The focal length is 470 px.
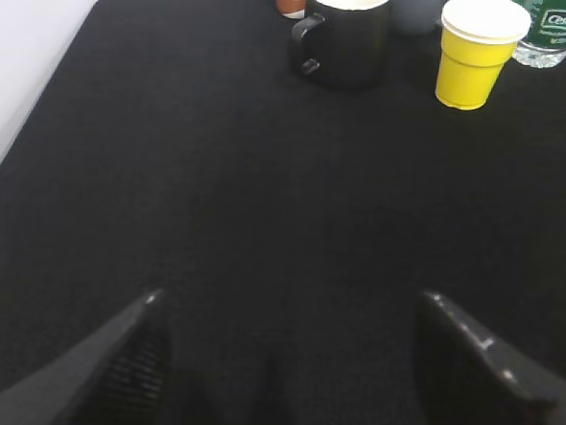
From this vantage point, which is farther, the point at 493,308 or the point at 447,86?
the point at 447,86

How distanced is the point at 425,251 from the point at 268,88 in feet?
0.755

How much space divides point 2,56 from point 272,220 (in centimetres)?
30.8

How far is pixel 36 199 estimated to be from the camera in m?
0.375

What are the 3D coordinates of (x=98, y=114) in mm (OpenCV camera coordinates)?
(-174, -92, 443)

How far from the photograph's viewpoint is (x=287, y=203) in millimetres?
368

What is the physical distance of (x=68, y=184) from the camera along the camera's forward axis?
1.263ft

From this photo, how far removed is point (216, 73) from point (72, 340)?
0.979 feet

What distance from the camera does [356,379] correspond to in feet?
0.919

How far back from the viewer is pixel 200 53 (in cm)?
51.0

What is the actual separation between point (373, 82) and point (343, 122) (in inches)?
2.78

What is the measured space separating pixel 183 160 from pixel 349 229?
154 mm

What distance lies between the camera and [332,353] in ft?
0.951

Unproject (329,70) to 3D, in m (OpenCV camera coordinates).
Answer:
(0.045, -0.138, 0.457)

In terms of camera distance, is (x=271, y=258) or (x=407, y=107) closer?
(x=271, y=258)

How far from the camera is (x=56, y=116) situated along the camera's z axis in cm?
44.2

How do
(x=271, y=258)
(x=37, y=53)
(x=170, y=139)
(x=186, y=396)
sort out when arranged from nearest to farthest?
(x=186, y=396) → (x=271, y=258) → (x=170, y=139) → (x=37, y=53)

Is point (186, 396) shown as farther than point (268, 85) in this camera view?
No

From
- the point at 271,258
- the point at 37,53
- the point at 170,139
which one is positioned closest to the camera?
the point at 271,258

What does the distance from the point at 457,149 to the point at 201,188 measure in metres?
0.219

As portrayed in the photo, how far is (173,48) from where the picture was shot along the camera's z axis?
0.518 m

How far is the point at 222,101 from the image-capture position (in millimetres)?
455

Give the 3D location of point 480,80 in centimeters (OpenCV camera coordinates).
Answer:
(17.3, -11.6, 41.5)
